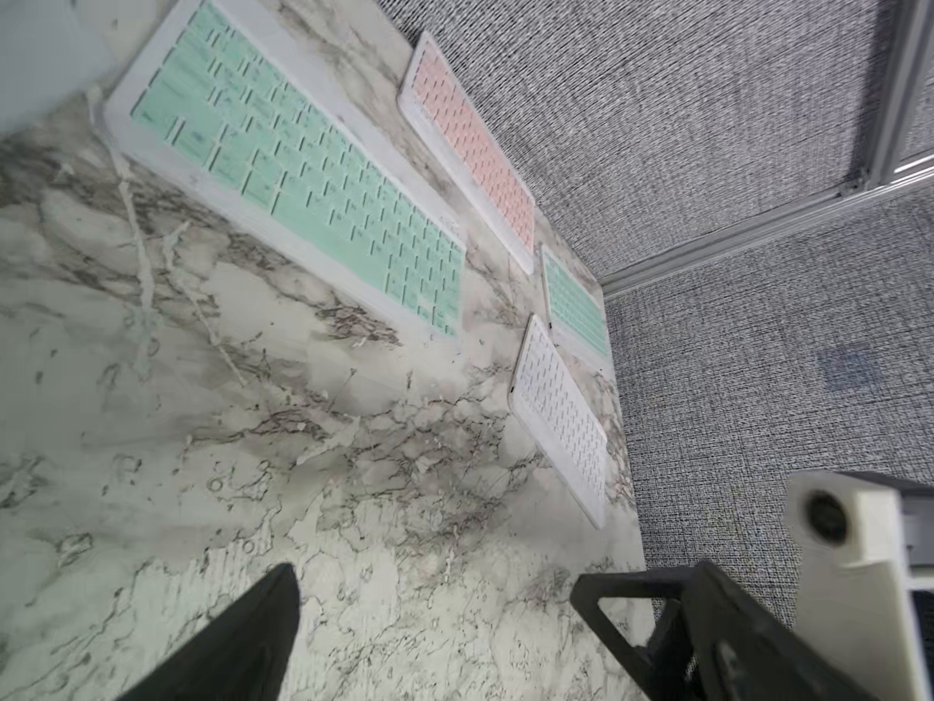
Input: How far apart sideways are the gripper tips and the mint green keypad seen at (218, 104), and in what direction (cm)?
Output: 15.0 cm left
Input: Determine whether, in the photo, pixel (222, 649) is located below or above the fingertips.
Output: Below
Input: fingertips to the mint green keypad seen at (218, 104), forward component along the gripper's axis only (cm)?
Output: 19.5 cm
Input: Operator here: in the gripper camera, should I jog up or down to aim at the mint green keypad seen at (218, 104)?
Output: Up
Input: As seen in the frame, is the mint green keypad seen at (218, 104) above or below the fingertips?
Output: Above
